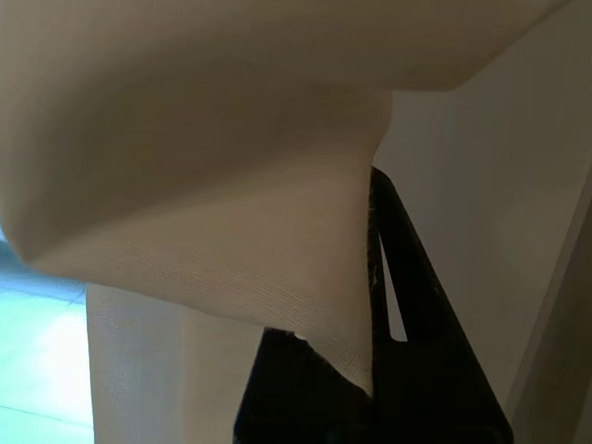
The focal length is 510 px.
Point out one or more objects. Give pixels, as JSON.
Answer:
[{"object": "fabric", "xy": [213, 151]}]

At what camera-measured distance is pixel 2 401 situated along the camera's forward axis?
5.633 ft

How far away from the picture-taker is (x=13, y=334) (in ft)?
6.663

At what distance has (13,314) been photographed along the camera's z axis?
84.43 inches

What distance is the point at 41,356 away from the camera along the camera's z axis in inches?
76.22

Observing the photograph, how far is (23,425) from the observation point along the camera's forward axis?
5.376ft
